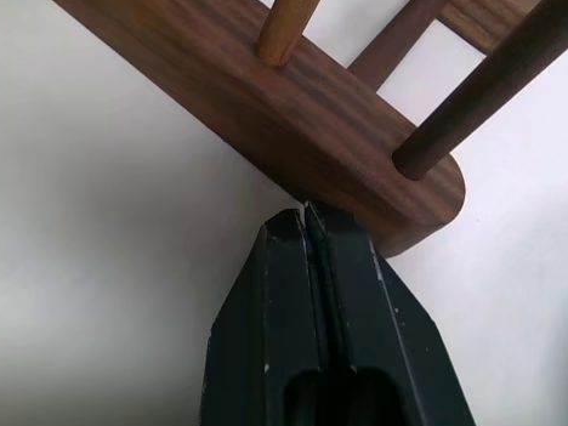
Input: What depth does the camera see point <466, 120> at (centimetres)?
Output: ~8.1 centimetres
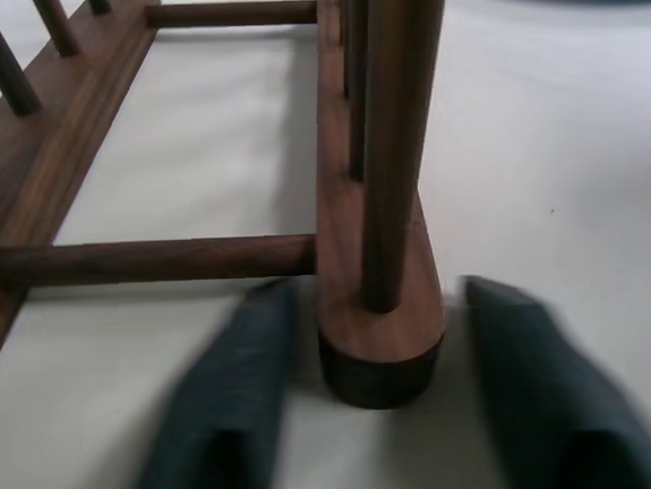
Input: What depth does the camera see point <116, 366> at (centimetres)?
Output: ~9.5 centimetres
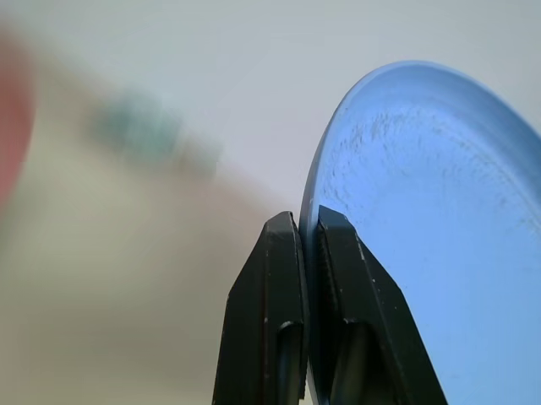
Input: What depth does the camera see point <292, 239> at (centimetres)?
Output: ~7.6 centimetres
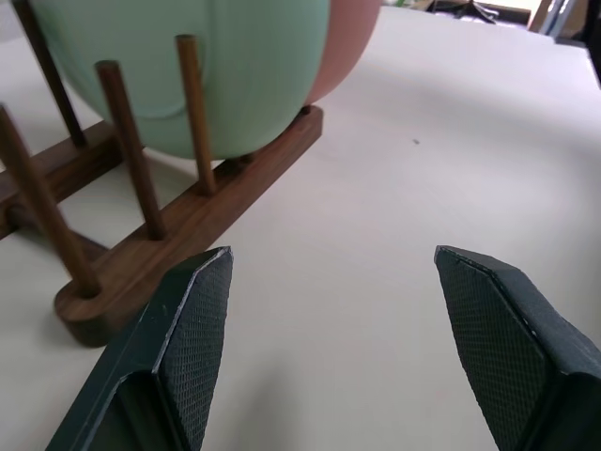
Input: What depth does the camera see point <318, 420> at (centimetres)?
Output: ~12.9 centimetres
